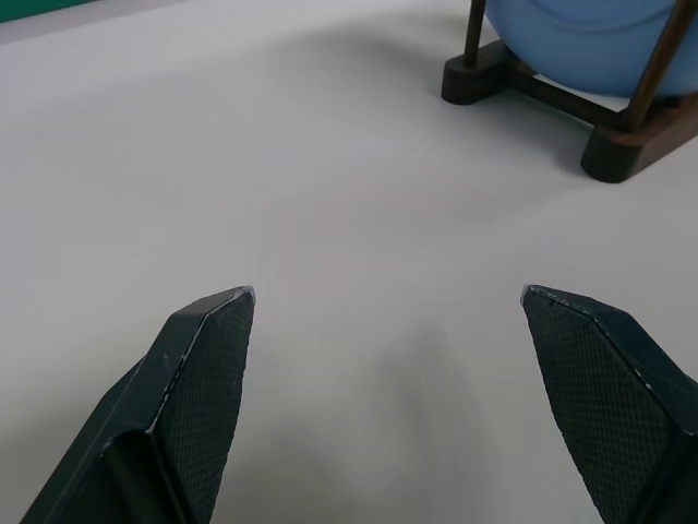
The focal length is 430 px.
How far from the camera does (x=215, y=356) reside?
7.7cm

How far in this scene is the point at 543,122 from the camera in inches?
8.85

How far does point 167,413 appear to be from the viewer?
0.197 ft

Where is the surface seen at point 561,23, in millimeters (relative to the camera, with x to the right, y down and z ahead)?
(95, -108, 191)

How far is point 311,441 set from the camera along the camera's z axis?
0.353ft

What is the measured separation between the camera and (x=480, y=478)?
0.102 m

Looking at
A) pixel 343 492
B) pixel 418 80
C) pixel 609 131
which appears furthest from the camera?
pixel 418 80

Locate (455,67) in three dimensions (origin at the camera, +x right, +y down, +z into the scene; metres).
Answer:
(0.057, -0.107, 0.233)

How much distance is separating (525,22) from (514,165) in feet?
0.232

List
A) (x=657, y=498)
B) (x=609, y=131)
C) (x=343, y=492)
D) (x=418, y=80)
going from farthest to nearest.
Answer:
(x=418, y=80)
(x=609, y=131)
(x=343, y=492)
(x=657, y=498)

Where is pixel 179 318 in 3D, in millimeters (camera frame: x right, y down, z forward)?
(-31, 10, 77)

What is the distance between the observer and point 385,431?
4.43 inches

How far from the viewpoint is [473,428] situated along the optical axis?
0.112 metres

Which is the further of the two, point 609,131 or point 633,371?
point 609,131

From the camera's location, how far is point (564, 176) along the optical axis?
19.4 centimetres

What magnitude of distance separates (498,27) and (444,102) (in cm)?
4.5

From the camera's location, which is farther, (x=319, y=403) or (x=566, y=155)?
(x=566, y=155)

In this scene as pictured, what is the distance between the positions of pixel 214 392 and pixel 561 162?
190 mm

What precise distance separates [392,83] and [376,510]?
0.752 ft

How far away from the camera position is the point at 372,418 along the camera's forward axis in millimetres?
115

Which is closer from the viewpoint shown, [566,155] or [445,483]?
[445,483]

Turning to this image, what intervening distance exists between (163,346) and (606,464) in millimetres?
75

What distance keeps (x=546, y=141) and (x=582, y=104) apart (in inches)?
1.06
